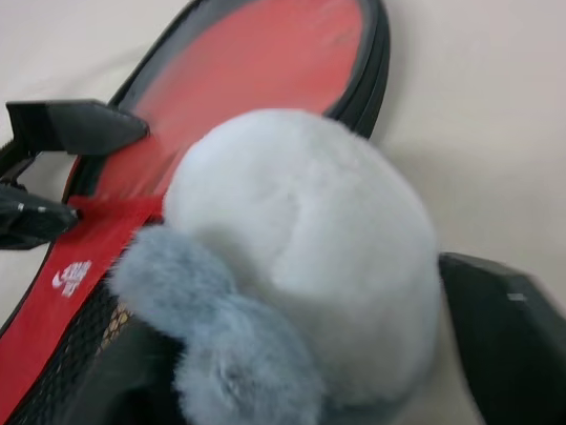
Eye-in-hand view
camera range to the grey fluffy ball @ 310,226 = 7.1cm.
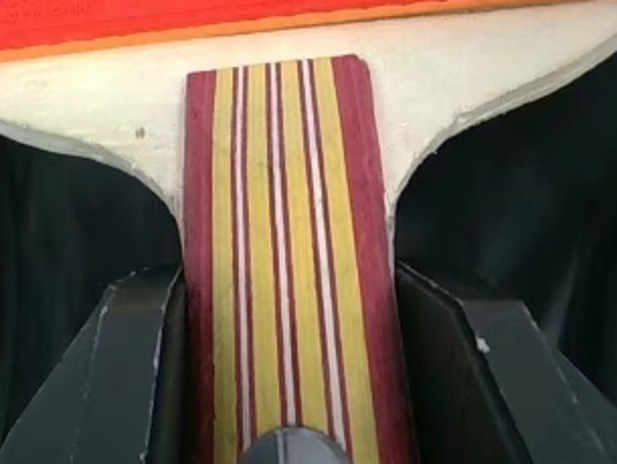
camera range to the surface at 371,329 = 8.6cm.
